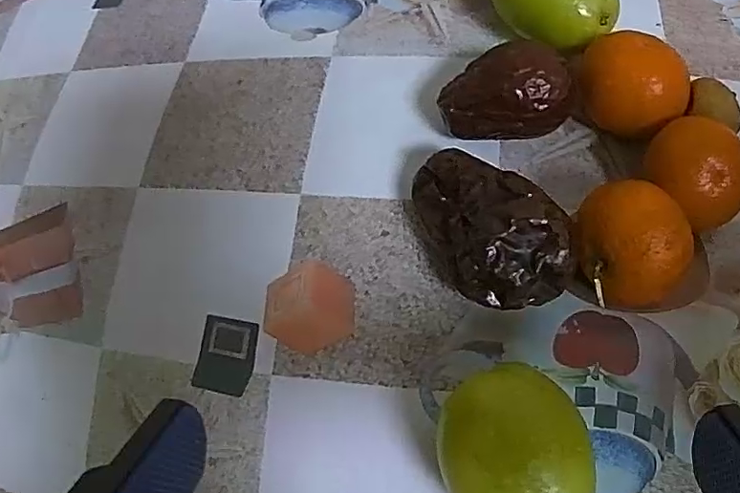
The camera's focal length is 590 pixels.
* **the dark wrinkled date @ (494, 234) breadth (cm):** 4
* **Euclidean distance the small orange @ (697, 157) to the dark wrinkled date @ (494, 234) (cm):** 7
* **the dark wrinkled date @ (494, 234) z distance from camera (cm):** 15
